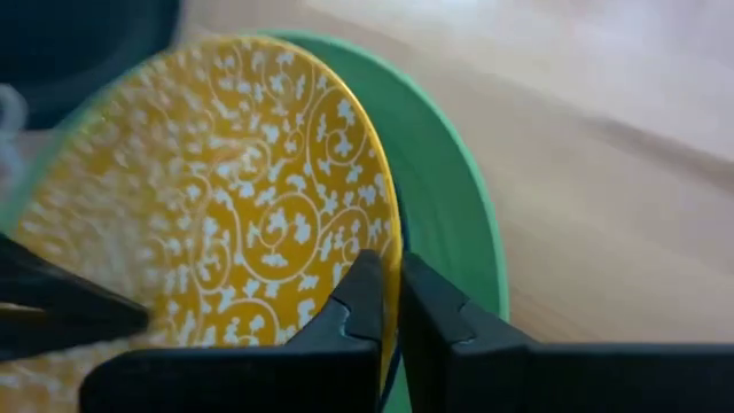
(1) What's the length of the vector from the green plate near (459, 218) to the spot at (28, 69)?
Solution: ~0.256 m
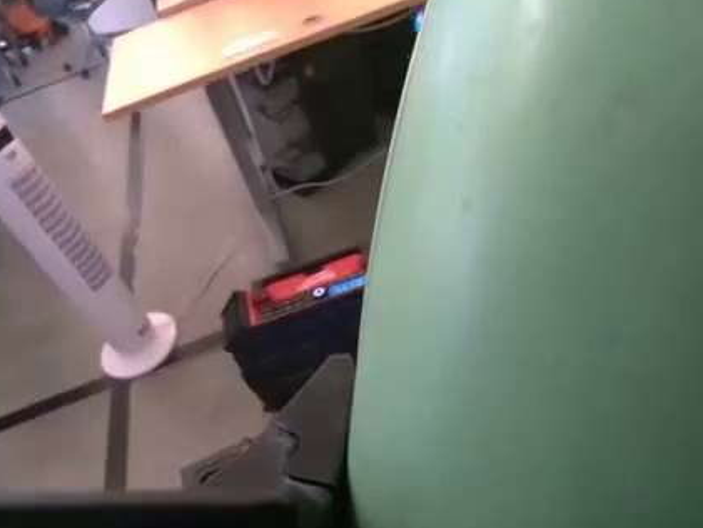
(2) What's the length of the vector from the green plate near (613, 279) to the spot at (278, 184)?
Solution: ~2.442 m
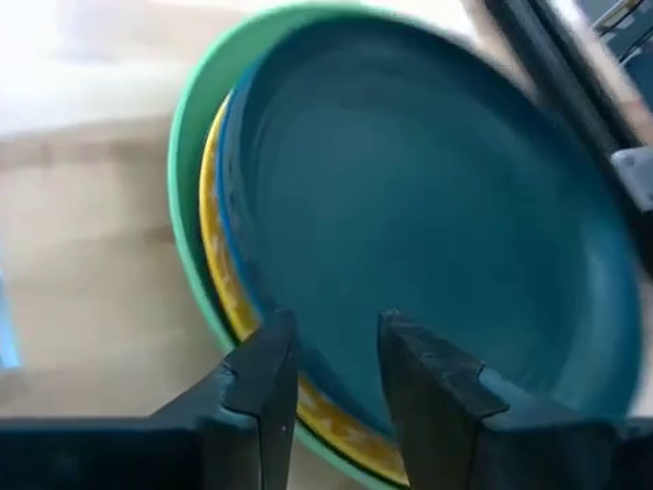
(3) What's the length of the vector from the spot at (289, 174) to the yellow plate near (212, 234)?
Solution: ~0.044 m
